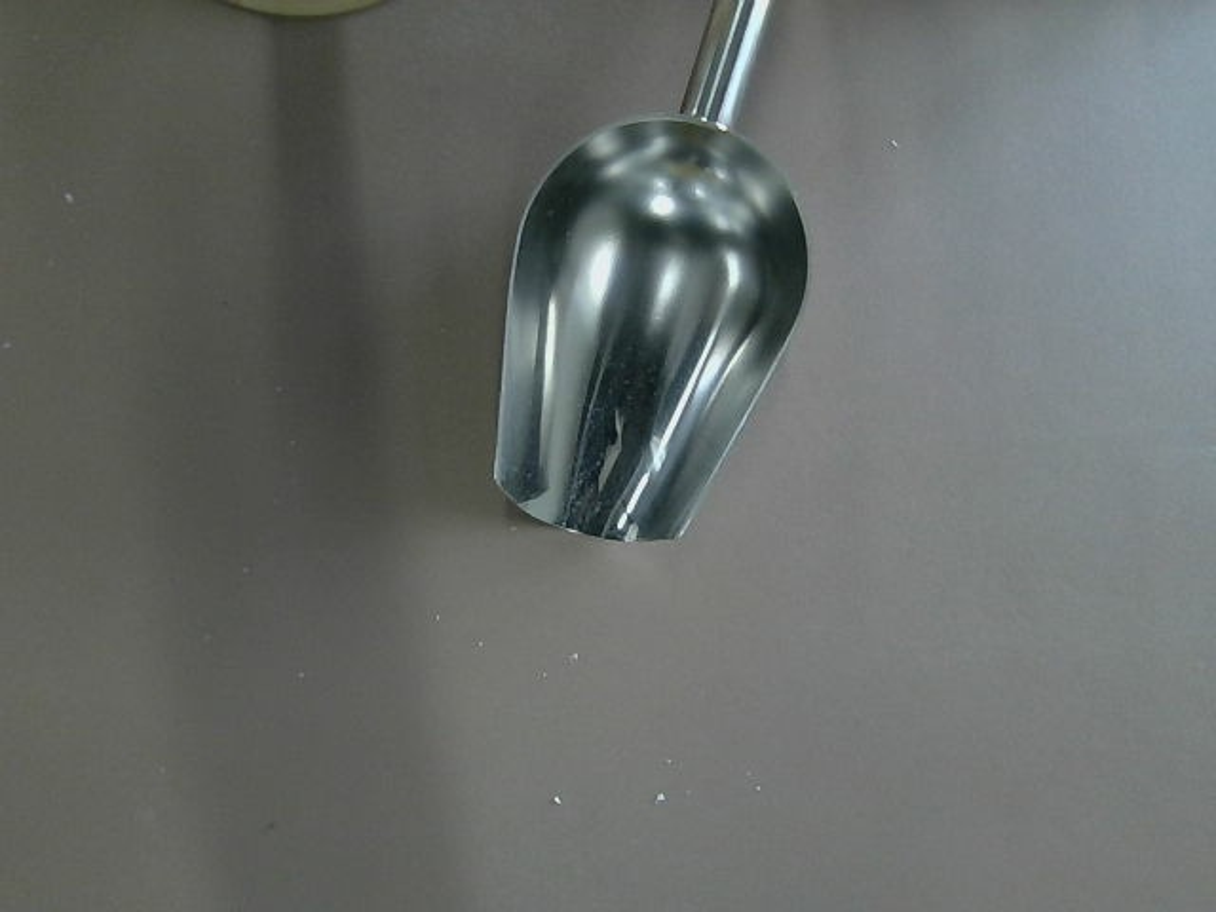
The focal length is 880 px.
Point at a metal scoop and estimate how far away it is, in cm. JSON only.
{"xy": [660, 274], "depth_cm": 29.8}
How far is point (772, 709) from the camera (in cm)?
33.7
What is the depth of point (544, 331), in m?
0.295
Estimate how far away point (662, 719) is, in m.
0.334
